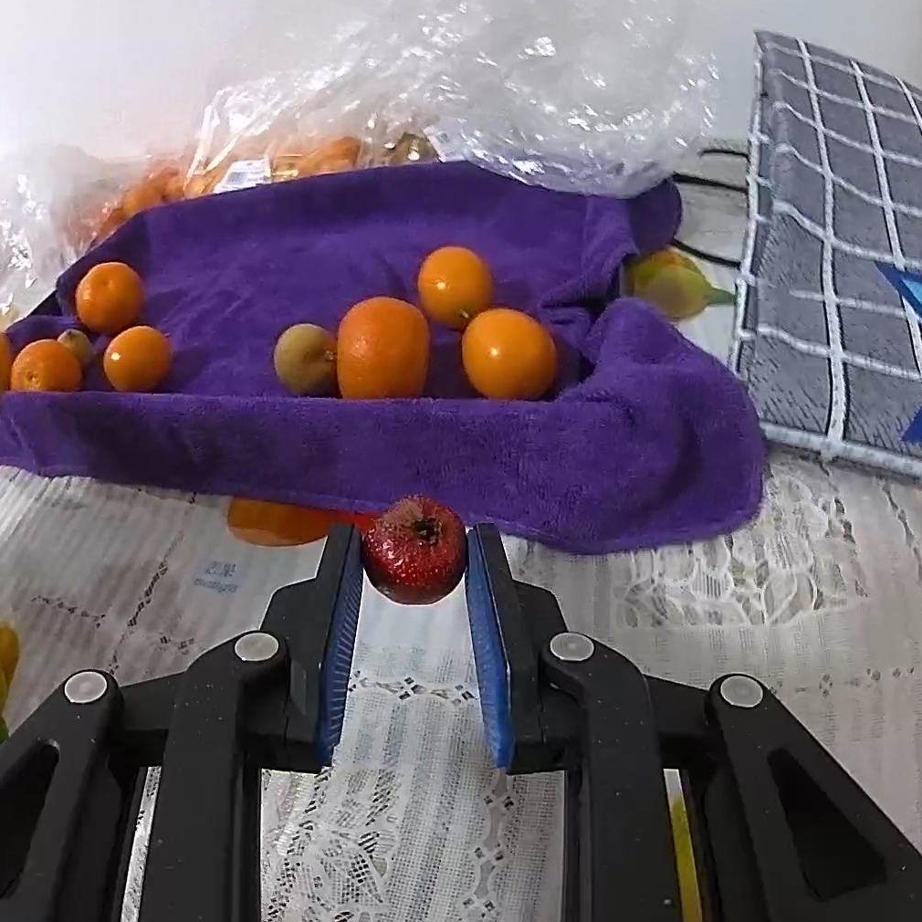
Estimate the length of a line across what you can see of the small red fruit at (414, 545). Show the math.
Real span: about 2.3 cm
Opposite edges: (409, 498), (421, 605)
Span in the image = sqrt((421 - 409)^2 + (605 - 498)^2) = 108 px
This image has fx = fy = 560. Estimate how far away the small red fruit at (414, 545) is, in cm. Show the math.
Distance from the camera = focal length * real span / span in the image = 560 * 2.3 / 108 = 11.9 cm
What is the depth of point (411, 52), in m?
0.36
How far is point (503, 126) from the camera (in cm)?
30.2
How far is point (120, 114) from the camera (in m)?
0.51
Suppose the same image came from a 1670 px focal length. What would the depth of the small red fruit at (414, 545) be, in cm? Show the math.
Distance from the camera = focal length * real span / span in the image = 1670 * 2.3 / 108 = 35.6 cm
